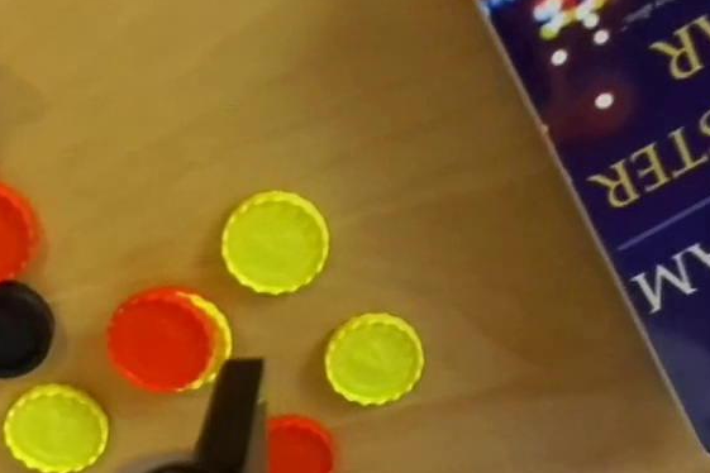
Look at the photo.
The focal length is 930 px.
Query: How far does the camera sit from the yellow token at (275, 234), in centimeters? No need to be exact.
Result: Looks like 28 cm.
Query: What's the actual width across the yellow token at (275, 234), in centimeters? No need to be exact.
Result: Roughly 3 cm.
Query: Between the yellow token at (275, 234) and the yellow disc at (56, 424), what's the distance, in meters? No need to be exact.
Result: ~0.10 m
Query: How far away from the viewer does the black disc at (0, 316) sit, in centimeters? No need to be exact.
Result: The black disc at (0, 316) sits about 28 cm away.
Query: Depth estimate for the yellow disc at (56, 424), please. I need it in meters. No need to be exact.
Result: It's roughly 0.30 m from the lens.
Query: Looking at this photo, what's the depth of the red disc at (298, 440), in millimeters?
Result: Its depth is about 309 mm.
